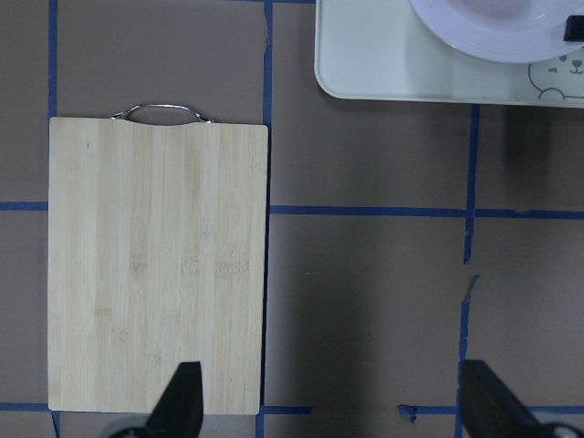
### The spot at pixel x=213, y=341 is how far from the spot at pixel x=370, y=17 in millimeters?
406 millimetres

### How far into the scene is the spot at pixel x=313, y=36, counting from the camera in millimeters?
476 millimetres

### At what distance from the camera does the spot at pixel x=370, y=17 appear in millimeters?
474 millimetres

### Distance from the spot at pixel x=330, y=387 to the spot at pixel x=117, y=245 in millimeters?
296 millimetres

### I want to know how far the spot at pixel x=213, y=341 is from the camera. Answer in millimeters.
478 millimetres

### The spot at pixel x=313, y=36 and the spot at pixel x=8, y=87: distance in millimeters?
345 millimetres

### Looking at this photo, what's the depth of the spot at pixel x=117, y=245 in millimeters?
467 millimetres

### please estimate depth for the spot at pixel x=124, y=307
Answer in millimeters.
471 millimetres

